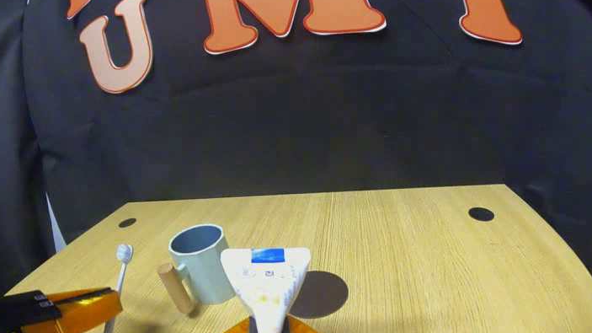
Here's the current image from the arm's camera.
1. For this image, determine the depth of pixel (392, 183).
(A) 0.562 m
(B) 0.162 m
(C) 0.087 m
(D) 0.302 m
(A) 0.562 m
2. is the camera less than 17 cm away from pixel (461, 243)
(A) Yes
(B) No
(B) No
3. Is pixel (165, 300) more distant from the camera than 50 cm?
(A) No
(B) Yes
(A) No
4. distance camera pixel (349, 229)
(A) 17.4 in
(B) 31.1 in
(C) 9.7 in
(A) 17.4 in
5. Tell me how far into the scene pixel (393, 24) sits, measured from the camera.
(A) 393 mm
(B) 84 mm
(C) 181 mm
(A) 393 mm
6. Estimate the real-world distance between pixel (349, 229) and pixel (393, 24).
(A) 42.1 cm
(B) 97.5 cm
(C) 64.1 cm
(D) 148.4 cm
(A) 42.1 cm
